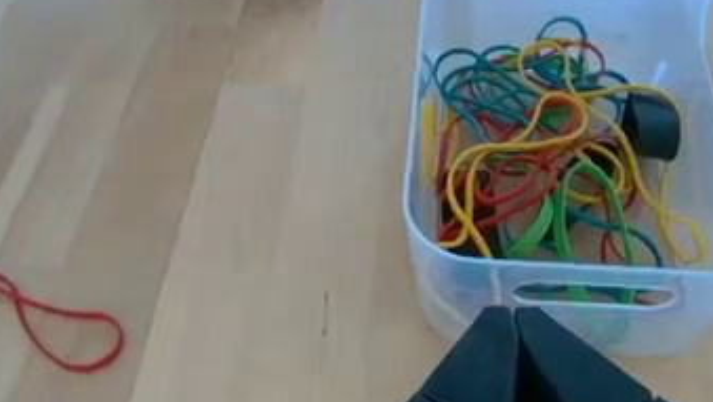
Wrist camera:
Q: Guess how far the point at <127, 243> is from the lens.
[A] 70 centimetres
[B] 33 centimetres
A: [B]
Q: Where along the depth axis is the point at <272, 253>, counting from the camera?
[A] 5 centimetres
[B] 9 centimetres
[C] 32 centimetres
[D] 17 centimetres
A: [C]
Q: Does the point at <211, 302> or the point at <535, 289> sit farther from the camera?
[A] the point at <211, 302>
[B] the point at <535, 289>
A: [A]
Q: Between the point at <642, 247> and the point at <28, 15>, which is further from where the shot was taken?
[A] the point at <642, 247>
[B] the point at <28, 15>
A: [B]
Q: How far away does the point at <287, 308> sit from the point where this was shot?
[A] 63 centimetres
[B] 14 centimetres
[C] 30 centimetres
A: [C]
